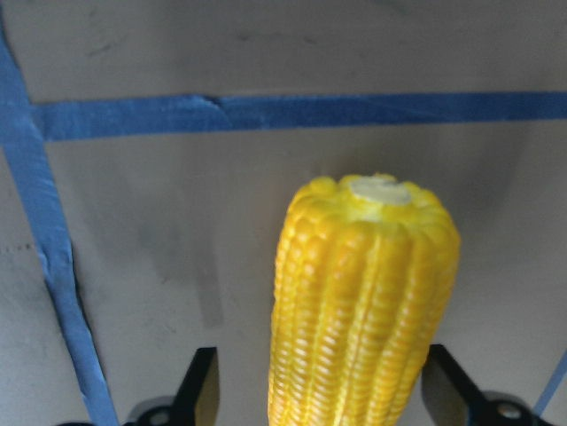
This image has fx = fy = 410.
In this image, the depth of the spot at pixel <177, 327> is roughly 0.153m.
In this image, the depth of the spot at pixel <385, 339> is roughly 0.107m.
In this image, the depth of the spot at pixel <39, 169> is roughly 0.113m.
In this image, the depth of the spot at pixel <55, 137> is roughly 0.109m.
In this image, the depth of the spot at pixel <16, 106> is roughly 0.103m.
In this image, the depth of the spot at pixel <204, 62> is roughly 0.108m.
